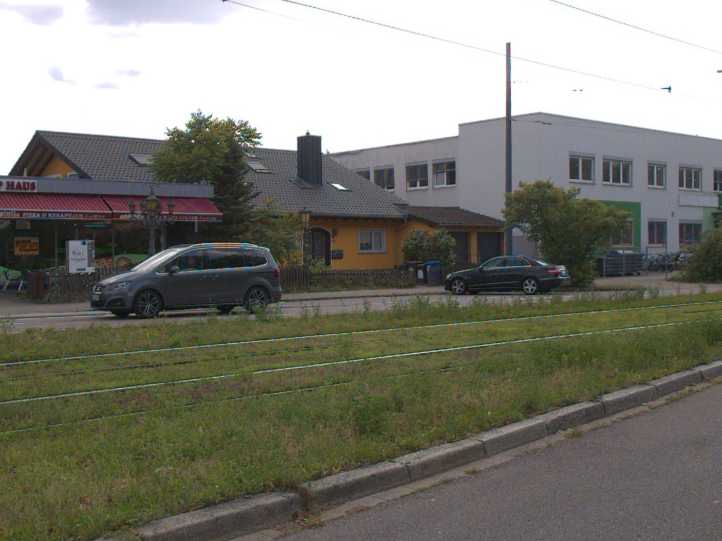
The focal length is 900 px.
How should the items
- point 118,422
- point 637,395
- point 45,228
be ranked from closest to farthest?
point 118,422
point 637,395
point 45,228

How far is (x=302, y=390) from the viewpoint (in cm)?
933

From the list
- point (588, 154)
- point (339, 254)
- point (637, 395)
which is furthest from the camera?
point (588, 154)

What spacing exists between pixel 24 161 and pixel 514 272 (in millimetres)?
26942

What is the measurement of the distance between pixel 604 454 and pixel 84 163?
39.1 metres

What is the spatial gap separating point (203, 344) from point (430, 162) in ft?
154

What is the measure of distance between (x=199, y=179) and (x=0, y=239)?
406 inches

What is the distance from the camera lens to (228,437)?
6.98 meters

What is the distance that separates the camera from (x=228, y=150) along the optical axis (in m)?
37.6

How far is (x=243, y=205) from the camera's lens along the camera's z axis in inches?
1484

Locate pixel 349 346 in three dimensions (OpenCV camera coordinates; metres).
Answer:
(-0.17, 1.11, 13.83)

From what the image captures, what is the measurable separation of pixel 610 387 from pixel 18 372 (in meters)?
7.21

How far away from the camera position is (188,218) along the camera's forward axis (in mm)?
35118

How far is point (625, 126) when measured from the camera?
60179 millimetres

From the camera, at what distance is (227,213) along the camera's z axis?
36518 mm

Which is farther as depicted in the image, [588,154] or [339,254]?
[588,154]

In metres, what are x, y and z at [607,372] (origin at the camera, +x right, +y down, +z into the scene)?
(2.66, 1.06, 9.87)

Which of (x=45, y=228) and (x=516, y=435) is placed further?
(x=45, y=228)

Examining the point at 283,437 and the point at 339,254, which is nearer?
the point at 283,437

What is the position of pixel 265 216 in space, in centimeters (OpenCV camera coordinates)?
(-393, -211, 3689)

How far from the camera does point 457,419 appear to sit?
719 centimetres

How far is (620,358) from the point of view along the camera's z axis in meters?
10.7

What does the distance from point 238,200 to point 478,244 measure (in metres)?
17.3
